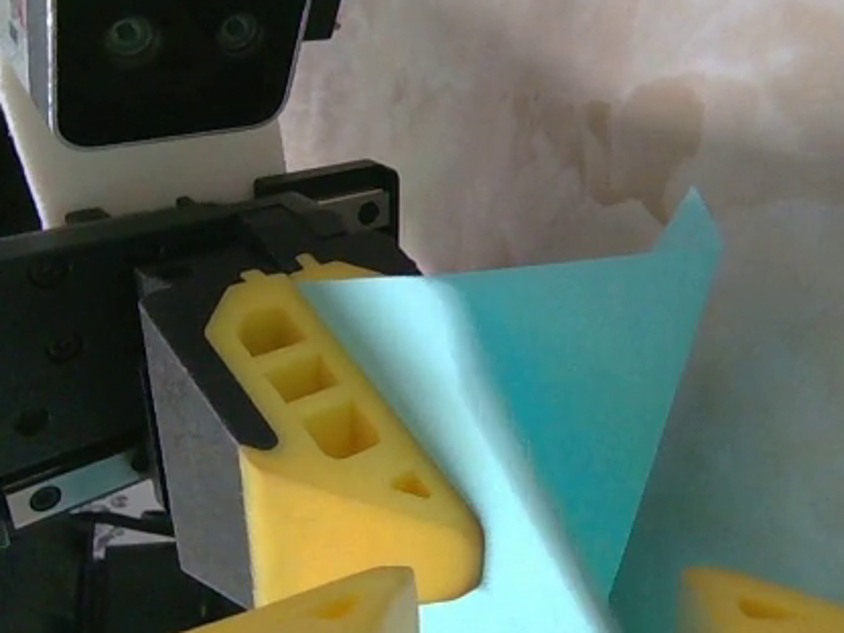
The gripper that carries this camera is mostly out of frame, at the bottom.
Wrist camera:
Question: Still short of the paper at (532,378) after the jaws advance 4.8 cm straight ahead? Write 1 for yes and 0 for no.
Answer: 0

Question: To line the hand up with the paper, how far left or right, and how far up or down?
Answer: You point straight at the paper after moving 0.2 cm left and 1.3 cm up.

